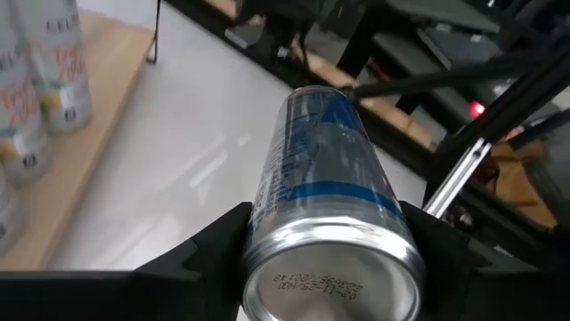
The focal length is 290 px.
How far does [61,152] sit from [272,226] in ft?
0.81

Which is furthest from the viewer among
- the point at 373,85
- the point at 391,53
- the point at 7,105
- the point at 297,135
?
the point at 391,53

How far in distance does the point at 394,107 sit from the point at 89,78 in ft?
1.79

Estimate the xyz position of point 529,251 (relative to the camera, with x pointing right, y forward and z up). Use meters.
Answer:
(0.395, 0.465, -0.143)

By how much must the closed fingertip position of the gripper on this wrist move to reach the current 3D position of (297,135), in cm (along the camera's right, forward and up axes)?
(-0.7, 0.1, 3.0)

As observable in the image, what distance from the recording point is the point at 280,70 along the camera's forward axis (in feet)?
1.68

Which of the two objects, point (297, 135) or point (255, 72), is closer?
point (297, 135)

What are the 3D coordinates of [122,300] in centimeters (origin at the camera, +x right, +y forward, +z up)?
(-2.1, 3.6, -1.7)

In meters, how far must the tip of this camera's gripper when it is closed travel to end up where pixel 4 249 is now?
0.20

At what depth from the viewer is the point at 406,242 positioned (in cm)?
6.9

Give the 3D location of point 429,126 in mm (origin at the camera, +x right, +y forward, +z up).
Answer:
(313, 633, 82)

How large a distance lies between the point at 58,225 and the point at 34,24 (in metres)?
0.13

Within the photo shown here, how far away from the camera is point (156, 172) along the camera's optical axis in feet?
1.01

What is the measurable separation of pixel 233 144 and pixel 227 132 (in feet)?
0.07

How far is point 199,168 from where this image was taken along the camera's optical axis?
13.15 inches

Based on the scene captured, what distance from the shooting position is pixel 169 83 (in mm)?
408

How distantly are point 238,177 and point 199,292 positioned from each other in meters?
0.29

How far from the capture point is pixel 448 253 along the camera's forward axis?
0.07 meters

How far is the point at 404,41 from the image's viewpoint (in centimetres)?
73.8

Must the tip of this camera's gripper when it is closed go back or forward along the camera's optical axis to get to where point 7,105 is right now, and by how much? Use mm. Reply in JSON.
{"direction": "forward", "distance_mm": 59}

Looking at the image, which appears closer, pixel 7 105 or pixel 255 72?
pixel 7 105

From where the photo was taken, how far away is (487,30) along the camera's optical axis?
3.025ft

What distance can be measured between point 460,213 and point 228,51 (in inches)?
19.60

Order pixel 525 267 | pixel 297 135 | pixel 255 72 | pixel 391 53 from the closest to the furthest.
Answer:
1. pixel 525 267
2. pixel 297 135
3. pixel 255 72
4. pixel 391 53

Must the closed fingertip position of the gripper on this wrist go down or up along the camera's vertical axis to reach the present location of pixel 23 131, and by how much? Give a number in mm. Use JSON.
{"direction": "up", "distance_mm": 40}

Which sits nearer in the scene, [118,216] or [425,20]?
[118,216]

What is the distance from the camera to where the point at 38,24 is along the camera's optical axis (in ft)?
0.61
